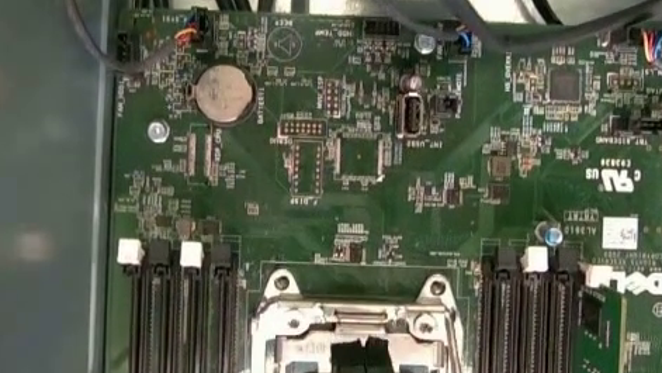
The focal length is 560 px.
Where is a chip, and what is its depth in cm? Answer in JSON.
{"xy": [564, 89], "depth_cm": 20.2}
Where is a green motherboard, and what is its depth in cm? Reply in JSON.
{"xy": [361, 156], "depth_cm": 20.1}
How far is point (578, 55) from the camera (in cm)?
20.2
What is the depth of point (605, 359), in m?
0.176
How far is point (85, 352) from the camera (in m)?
0.188
